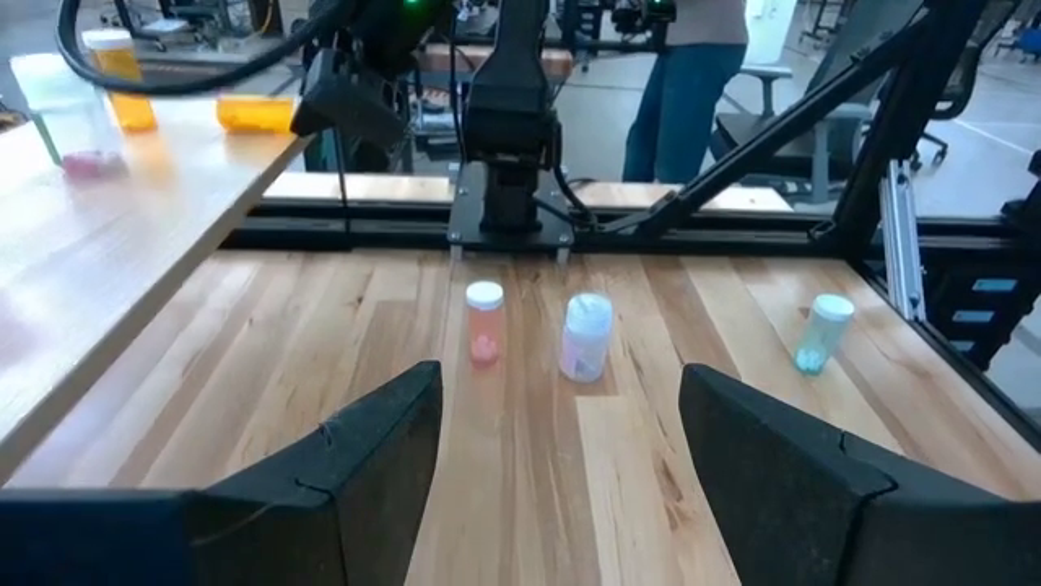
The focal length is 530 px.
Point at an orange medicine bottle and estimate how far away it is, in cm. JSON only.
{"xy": [109, 43], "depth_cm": 34.3}
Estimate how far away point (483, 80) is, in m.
0.463
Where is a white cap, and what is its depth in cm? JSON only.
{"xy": [833, 306], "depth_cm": 38.0}
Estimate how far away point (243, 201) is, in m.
0.301
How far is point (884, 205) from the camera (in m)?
0.504
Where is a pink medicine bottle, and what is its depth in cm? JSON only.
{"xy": [485, 314], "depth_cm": 37.8}
